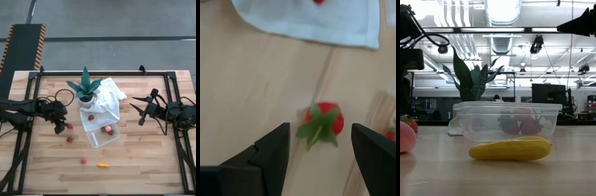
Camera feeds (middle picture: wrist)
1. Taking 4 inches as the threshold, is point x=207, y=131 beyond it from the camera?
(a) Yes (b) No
a
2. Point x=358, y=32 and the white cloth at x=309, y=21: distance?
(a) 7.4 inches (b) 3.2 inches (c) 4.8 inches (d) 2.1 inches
d
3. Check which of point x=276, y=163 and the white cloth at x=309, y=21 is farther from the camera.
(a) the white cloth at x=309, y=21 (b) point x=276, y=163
a
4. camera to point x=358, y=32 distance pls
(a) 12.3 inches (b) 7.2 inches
b
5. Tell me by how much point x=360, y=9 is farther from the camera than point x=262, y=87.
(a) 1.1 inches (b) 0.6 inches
a
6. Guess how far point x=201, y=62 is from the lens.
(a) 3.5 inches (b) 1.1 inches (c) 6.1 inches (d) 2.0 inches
c
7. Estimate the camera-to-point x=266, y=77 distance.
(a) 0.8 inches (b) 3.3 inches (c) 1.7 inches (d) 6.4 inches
d
